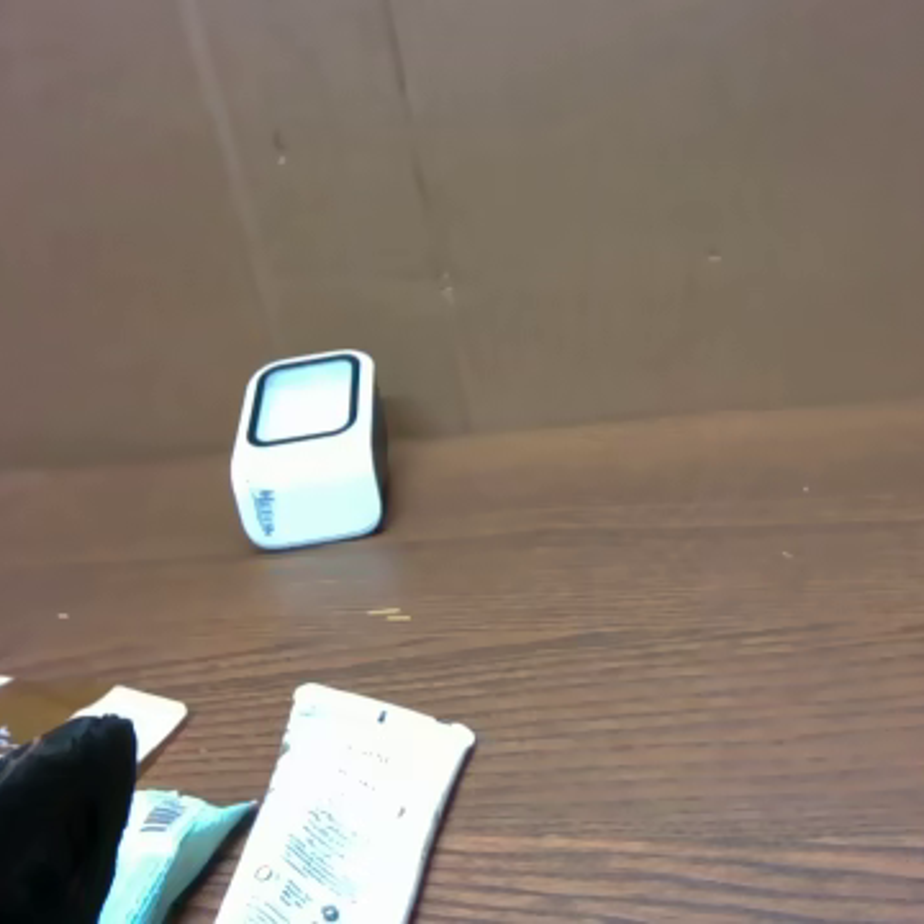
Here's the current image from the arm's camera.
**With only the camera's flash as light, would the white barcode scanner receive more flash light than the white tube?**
no

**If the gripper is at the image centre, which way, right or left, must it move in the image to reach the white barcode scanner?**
left

